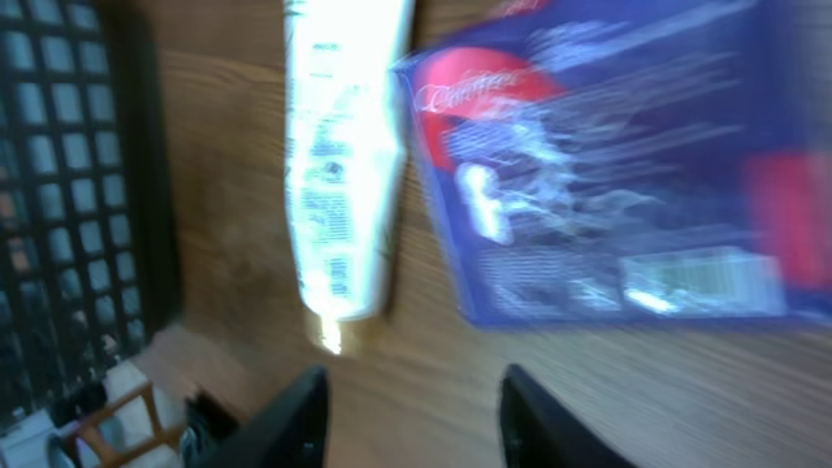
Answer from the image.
1. In this frame rotated by 180 degrees, is the white Pantene tube near (347, 37) to the right or left of the purple packet near (616, 157)?
right
2. After exchanging the positions of the white Pantene tube near (347, 37) and the purple packet near (616, 157), would the camera see the purple packet near (616, 157) as the nearer of the two?
no
3. Which half of the picture (right or left) would you mask so that the purple packet near (616, 157) stays visible?
left
4. Turn the image a quarter turn anticlockwise: which of the purple packet near (616, 157) or the white Pantene tube near (347, 37) is then nearer the left-hand edge?
the white Pantene tube
